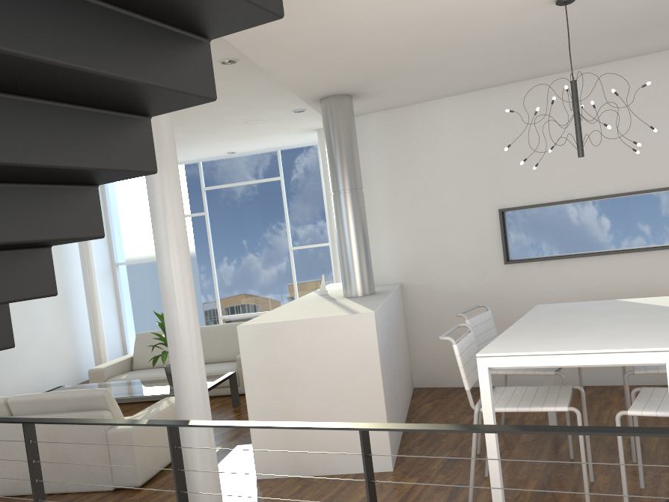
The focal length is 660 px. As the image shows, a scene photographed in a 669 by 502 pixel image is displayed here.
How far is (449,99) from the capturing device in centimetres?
498

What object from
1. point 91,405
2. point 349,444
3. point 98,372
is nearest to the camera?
point 349,444

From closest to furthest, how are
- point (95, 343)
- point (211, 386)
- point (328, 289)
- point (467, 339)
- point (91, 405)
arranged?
point (467, 339) → point (91, 405) → point (211, 386) → point (328, 289) → point (95, 343)

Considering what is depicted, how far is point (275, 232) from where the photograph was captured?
810 cm

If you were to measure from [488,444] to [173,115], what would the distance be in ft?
12.8

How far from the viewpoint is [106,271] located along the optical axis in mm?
8289

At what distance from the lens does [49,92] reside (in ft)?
5.22

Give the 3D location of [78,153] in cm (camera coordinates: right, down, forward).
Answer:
(-66, -25, 172)

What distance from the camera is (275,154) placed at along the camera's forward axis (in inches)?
318

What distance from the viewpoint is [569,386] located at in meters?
2.99

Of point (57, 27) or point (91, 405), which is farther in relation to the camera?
point (91, 405)

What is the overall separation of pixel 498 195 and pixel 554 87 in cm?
84

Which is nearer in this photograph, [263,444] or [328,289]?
[263,444]

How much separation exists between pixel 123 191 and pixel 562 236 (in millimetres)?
5693

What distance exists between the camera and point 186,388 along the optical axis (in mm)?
2861

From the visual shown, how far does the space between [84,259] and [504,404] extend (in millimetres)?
5801

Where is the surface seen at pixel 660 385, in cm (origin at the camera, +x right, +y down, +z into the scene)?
(220, 91, 444)

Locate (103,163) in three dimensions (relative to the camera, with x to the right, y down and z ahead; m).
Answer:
(-0.62, -0.24, 1.80)

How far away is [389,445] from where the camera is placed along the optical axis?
343 cm

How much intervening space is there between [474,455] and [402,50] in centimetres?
211

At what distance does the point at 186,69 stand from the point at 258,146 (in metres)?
5.82

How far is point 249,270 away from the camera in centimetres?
817

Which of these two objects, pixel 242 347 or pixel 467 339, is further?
pixel 242 347
